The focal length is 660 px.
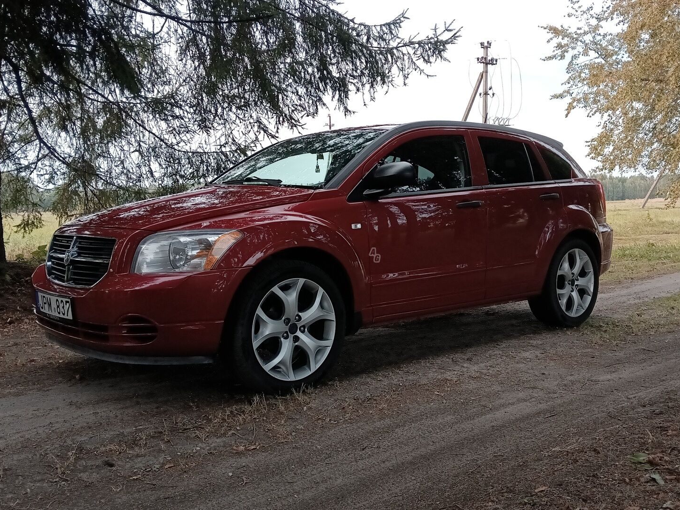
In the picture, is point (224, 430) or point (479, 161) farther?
point (479, 161)

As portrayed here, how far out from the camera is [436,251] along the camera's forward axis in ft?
16.3

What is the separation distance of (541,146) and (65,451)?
186 inches

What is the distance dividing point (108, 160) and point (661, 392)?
8.10 m

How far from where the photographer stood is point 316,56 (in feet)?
31.7

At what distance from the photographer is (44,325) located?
458 cm

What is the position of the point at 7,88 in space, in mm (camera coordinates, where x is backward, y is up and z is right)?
(-9449, 2315, -4618)

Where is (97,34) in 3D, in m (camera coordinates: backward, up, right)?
(-8.66, 2.83, -3.11)

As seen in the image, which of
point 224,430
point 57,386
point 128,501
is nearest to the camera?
point 128,501

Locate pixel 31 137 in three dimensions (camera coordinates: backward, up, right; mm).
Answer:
(-9839, 1710, -4462)

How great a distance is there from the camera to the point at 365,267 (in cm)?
457

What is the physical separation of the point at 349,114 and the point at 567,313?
541 centimetres

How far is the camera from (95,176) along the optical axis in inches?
384

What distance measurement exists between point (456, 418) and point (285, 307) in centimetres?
125

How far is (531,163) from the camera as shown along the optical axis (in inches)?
233

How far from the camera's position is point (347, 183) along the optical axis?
182 inches

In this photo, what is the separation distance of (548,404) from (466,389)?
560 millimetres

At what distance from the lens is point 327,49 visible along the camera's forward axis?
31.8ft

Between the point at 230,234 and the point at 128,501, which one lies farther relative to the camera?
the point at 230,234

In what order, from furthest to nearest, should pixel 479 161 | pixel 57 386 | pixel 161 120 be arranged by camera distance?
1. pixel 161 120
2. pixel 479 161
3. pixel 57 386

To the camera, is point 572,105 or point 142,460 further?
point 572,105

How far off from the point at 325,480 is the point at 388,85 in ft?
27.1

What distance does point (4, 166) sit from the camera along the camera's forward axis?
32.0ft
